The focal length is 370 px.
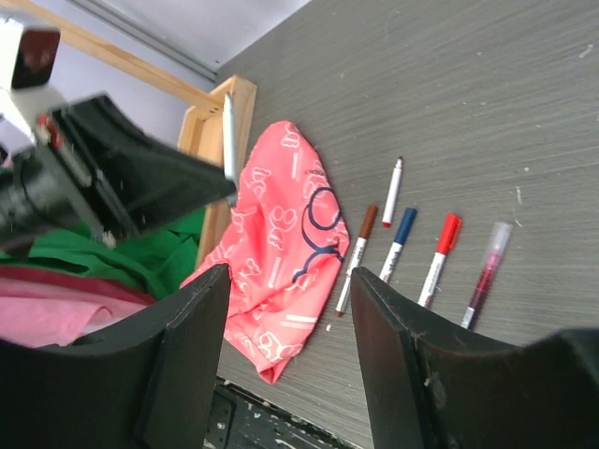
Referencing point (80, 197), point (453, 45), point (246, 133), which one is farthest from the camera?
point (246, 133)

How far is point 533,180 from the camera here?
32.6 centimetres

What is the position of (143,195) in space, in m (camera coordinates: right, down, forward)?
(-0.111, -0.025, 0.271)

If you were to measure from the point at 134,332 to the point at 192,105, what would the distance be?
2.968 ft

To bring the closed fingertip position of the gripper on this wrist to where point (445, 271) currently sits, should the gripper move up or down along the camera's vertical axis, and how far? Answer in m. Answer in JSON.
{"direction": "down", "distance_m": 0.025}

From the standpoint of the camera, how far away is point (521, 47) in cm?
36.4

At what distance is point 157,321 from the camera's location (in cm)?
8.7

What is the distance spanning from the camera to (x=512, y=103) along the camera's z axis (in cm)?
35.7

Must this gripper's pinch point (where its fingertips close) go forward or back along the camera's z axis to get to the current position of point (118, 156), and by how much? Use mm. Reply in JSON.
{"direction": "forward", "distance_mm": 108}

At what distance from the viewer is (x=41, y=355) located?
0.043m

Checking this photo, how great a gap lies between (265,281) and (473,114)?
0.315 metres

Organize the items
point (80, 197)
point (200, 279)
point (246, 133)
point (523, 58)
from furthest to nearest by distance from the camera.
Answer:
point (246, 133)
point (523, 58)
point (80, 197)
point (200, 279)

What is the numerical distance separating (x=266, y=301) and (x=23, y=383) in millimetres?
477

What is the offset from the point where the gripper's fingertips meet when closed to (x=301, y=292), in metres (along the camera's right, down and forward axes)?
(0.012, 0.065, 0.332)

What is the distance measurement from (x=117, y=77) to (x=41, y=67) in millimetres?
693

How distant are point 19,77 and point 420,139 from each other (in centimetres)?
37.8

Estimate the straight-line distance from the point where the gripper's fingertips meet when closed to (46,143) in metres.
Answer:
0.195

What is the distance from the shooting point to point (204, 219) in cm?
67.5

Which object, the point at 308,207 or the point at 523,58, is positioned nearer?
the point at 523,58

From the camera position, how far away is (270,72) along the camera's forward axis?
0.744 metres

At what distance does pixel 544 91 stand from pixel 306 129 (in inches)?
13.38

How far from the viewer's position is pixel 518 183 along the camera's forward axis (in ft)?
1.096

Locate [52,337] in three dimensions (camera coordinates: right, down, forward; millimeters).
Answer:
(-308, 138, 464)

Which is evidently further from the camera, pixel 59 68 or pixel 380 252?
pixel 59 68

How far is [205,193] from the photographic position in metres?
0.277

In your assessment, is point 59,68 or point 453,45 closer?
point 453,45

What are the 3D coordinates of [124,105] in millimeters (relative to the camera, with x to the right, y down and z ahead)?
(-402, -291, 861)
